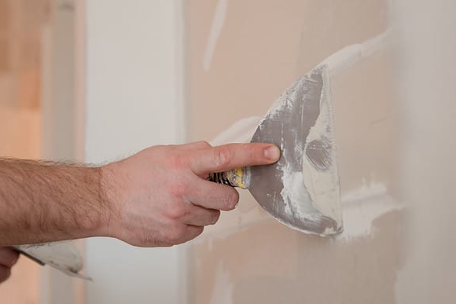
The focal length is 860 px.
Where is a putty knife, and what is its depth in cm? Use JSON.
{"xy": [299, 160], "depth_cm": 88.1}
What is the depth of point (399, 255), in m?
0.818
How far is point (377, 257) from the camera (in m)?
0.841
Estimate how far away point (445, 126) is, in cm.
79.2
